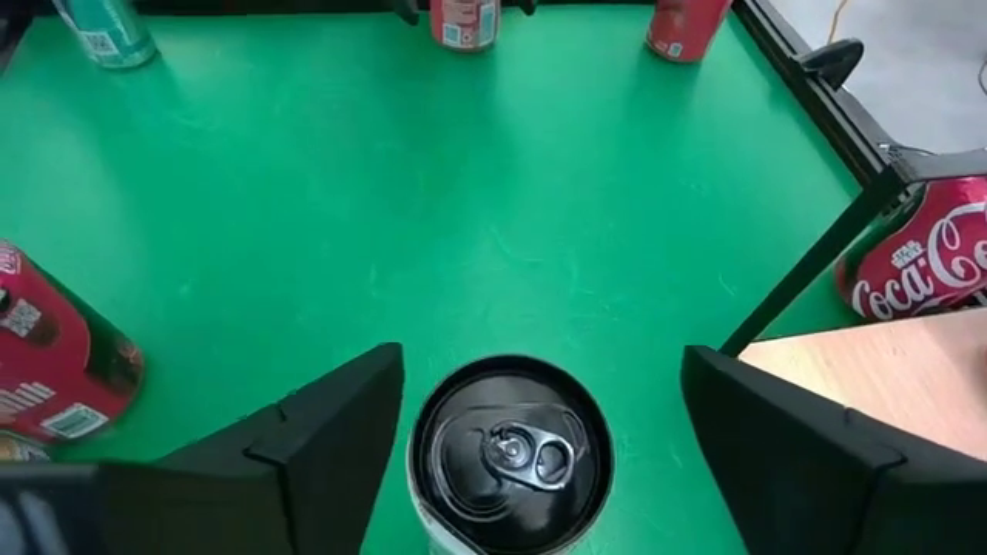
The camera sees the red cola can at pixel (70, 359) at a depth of 23.2 cm.
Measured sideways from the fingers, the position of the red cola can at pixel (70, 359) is 21.3 cm left.
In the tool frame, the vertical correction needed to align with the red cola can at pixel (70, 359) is 6.1 cm down.
